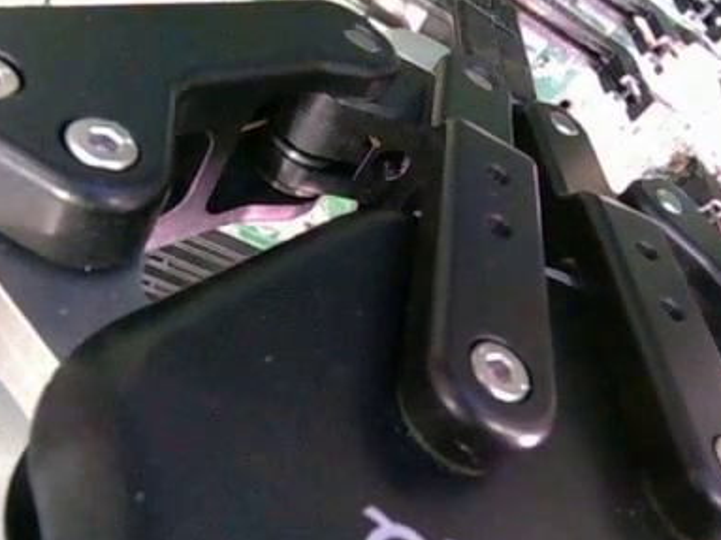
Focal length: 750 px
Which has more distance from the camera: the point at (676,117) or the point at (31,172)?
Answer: point at (676,117)
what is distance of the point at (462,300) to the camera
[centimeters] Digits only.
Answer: 6.9
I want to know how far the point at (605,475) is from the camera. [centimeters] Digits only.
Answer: 6.9
